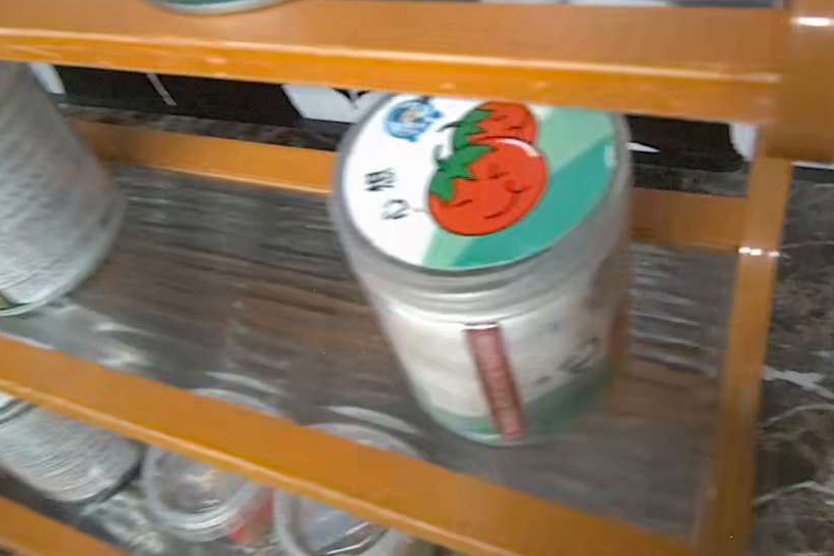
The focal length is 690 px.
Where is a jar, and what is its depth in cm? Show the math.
Position in the image: (479, 191)
Endpoints: (350, 264), (628, 280)
Span in the image = √((628 - 350)² + (280 - 264)²) = 278 px
Physical span ≈ 7.7 cm
Distance from the camera = focal length · physical span / span in the image = 690 · 7.7 / 278 = 19.1 cm
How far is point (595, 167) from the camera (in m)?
0.176
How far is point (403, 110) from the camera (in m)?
0.205
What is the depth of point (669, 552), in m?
0.194
